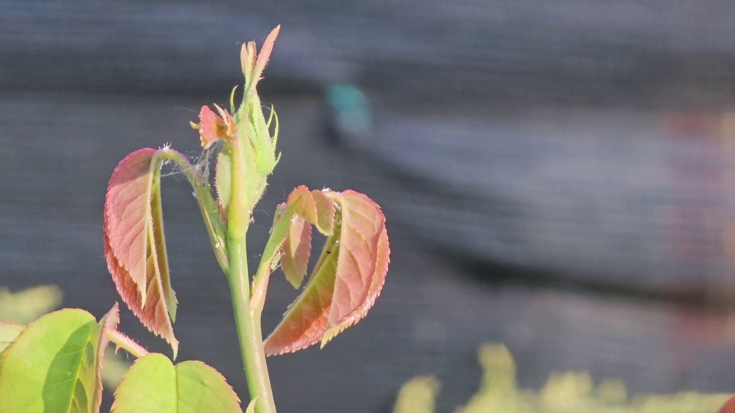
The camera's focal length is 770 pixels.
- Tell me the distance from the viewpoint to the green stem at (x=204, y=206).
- 15.0 cm.
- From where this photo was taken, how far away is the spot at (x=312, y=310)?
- 16.7 cm.
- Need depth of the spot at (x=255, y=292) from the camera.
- 14.9 cm.
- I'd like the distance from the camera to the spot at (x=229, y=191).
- 14.4 cm.
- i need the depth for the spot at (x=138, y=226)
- 15.2 cm.
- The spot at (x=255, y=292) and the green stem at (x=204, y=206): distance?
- 2.0 cm.
